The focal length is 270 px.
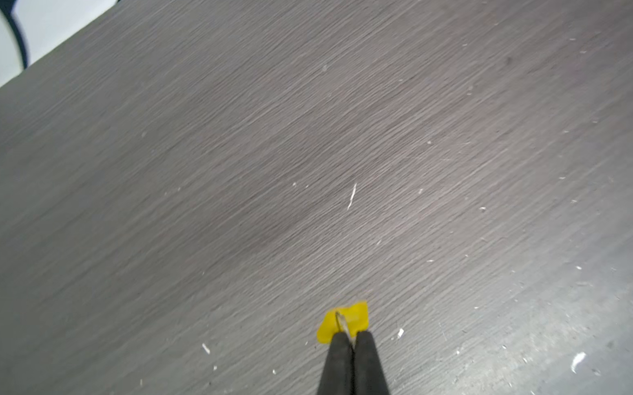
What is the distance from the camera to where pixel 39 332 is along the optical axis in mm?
317

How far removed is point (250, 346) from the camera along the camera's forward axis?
25.8 cm

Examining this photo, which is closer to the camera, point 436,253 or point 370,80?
point 436,253

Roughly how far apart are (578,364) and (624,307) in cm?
5.5

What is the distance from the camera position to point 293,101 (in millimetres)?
278

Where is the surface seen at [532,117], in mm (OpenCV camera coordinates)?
(190, -66, 217)

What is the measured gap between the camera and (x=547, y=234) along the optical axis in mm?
204

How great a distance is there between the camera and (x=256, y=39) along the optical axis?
29.9cm

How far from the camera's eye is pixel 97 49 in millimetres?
350

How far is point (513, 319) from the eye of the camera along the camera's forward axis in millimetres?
204

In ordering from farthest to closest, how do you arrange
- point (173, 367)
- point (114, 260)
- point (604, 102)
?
point (114, 260) > point (173, 367) > point (604, 102)

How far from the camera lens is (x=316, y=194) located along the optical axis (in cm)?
26.0

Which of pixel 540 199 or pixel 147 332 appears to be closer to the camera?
pixel 540 199

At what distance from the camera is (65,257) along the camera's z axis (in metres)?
0.32

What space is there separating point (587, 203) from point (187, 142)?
375mm

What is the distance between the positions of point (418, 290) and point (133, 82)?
0.36 meters

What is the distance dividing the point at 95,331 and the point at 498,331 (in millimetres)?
376

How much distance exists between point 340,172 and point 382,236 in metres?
0.07

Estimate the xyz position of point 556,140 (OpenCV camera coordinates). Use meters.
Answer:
(0.207, -0.046, 0.210)

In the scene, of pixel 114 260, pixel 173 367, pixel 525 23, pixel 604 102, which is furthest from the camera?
pixel 114 260

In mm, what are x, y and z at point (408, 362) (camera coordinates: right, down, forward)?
(78, 129, 221)

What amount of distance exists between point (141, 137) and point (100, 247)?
0.11 m

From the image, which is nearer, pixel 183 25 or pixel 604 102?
pixel 604 102
